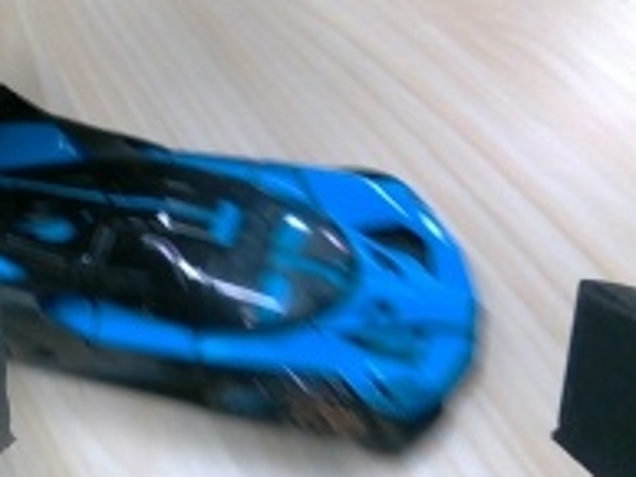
### Tell me the distance between the camera and the spot at x=594, y=310. A rough figure will do.
approx. 0.09 metres

### Measured from the camera, is the spot at x=199, y=212 farther than the spot at x=173, y=50?
no

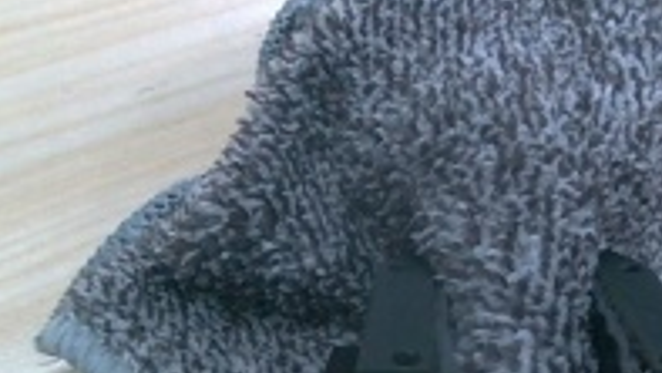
### Tell me the distance between the camera and the spot at x=119, y=5. A rough figure will do.
approx. 0.19 metres

### Measured from the camera, is the spot at x=99, y=320 farther than the spot at x=512, y=317?
yes

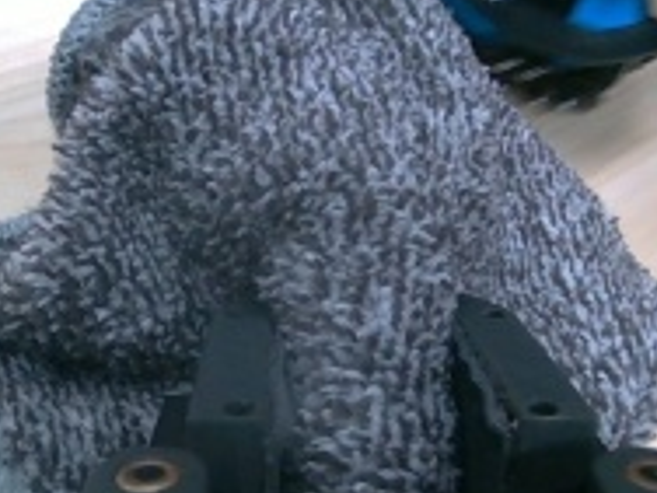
### Tell me the distance between the camera and the spot at x=511, y=78. A rough figure will do.
approx. 0.19 metres

### Measured from the camera, is the spot at x=78, y=400 farther than the spot at x=553, y=33?
no

